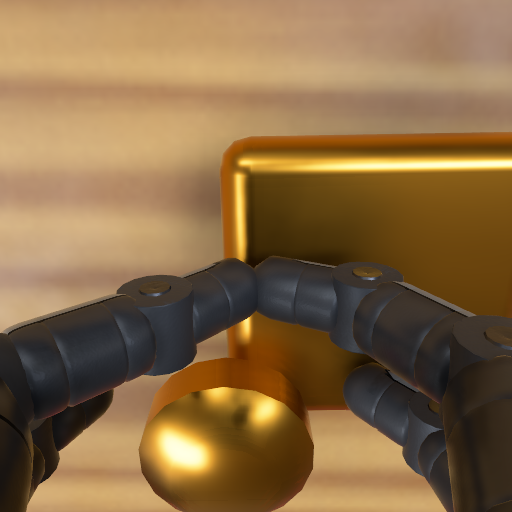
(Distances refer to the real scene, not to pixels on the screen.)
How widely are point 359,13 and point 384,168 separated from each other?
0.071 metres

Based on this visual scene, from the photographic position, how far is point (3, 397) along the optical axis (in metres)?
0.067

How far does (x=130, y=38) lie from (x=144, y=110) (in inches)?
0.94

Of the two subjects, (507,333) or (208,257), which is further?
(208,257)

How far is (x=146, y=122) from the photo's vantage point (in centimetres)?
17.2

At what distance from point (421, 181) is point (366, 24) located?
71mm

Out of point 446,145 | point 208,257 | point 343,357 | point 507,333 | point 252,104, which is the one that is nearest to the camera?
point 507,333

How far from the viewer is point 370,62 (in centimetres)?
16.5

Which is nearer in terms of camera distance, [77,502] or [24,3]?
[24,3]

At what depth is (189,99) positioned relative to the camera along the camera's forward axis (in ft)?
0.554

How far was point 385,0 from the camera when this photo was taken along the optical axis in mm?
158

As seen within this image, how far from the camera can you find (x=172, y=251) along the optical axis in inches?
7.47

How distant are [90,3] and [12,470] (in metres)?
0.151

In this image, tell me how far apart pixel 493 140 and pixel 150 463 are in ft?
0.425

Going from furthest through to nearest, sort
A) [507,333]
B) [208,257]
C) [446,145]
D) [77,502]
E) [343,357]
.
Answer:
[77,502] > [208,257] > [343,357] > [446,145] > [507,333]

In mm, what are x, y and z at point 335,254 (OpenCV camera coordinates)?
(22, 0, 130)

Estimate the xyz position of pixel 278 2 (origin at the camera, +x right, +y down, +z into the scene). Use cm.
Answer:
(0.8, -8.5, 15.8)

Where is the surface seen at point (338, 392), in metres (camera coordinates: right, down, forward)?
(0.026, 0.043, 0.148)

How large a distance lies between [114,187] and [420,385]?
136 millimetres

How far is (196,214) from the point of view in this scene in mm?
184

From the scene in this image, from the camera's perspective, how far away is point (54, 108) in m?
0.169

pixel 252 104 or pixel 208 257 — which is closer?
pixel 252 104

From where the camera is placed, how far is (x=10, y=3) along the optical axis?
15.7 centimetres
